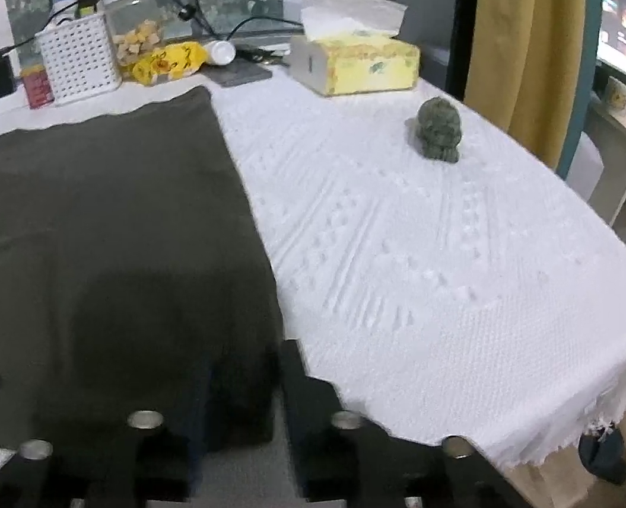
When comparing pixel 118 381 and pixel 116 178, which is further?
pixel 116 178

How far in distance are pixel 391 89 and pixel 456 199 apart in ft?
0.650

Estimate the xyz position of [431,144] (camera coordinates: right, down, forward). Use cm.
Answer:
(8.9, -7.9, 25.2)

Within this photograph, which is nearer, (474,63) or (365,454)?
(365,454)

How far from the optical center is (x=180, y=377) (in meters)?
0.126

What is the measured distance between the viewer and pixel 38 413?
0.103 meters

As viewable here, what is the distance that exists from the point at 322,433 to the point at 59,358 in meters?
0.120

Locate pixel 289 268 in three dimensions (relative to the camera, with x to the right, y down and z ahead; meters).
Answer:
(-0.011, 0.007, 0.175)

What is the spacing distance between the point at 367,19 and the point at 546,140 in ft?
1.392

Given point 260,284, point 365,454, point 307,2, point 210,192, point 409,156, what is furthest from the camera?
point 307,2

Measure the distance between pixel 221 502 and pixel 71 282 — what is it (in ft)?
0.419

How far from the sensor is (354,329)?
151 mm

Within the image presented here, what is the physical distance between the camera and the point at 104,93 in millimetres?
390

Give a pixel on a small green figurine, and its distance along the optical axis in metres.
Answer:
(440, 130), 0.241 metres

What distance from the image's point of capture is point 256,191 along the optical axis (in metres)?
0.220

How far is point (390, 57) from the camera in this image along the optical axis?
332 mm

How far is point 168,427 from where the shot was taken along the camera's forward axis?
69 mm

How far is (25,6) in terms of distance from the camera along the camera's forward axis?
3.779 feet
